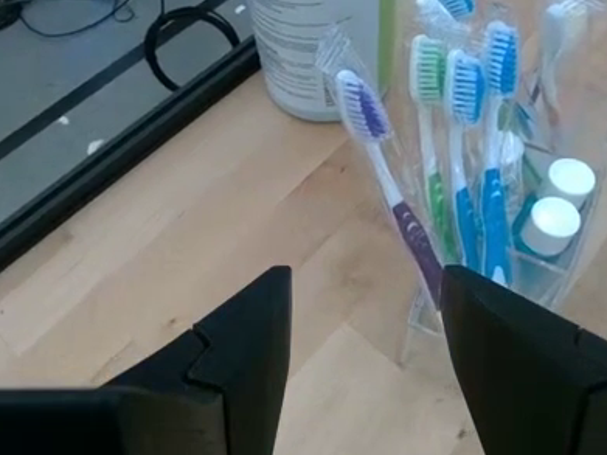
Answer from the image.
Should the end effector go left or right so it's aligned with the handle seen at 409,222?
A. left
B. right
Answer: B.
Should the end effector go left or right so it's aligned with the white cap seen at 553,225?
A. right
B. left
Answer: A.
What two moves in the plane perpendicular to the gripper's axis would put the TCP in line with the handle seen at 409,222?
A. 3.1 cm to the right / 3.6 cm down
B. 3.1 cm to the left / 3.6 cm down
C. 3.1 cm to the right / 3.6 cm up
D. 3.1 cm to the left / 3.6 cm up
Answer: A.
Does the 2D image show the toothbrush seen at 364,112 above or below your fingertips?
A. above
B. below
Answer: A.
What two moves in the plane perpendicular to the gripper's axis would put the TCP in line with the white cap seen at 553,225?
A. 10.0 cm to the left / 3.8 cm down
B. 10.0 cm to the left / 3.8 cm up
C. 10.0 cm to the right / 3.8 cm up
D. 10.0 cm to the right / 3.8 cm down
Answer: D.
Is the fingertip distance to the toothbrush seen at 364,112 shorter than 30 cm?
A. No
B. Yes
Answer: B.
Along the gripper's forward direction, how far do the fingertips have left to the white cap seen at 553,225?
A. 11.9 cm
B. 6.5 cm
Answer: A.
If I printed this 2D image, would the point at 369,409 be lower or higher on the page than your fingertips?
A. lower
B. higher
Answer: A.
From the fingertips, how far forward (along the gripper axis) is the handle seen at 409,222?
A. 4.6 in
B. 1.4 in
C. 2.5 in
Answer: A.
